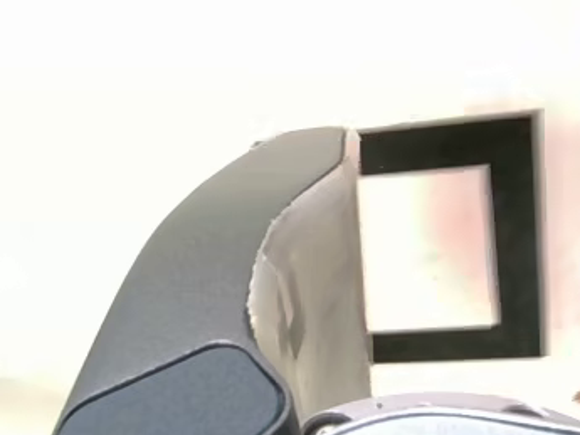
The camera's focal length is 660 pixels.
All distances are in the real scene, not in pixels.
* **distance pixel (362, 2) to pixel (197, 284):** 140 millimetres
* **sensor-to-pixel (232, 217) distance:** 93 millimetres
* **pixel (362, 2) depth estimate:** 198 millimetres
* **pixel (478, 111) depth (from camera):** 208 millimetres
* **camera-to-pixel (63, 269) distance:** 282 millimetres
